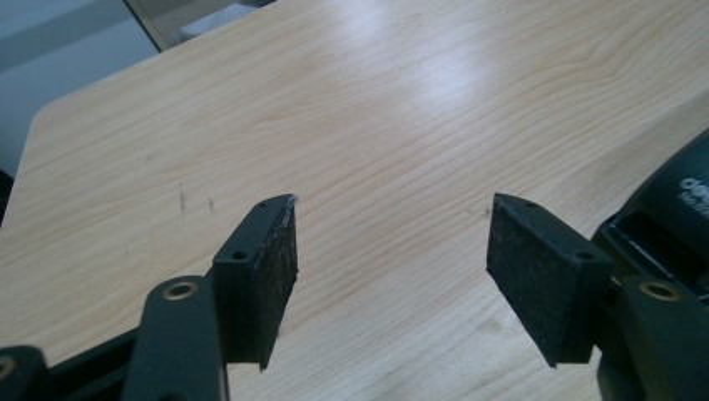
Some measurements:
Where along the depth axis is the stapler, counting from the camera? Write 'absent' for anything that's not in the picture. Approximately 135 mm
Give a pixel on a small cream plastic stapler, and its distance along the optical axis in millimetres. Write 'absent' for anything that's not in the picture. absent
